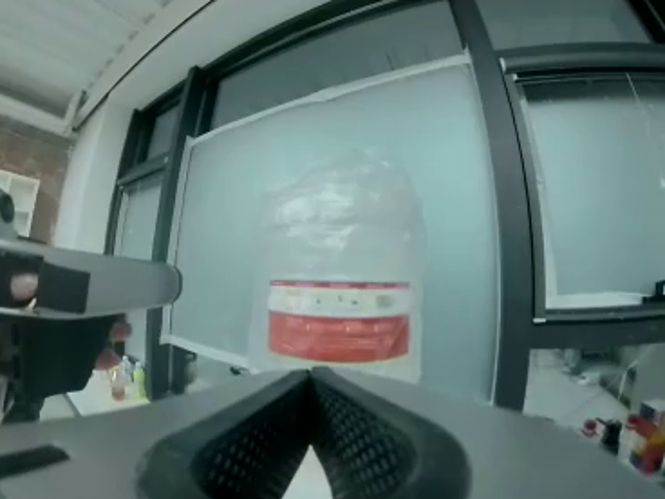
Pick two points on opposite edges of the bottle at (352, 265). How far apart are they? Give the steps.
Physical size ≈ 21.4 cm
Opposite edges: (263, 256), (421, 272)
Size in the image = √((421 - 263)² + (272 - 256)²) = 159 px
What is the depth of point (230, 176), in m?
1.340
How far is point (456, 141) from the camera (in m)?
0.813
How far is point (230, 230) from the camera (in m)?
1.275
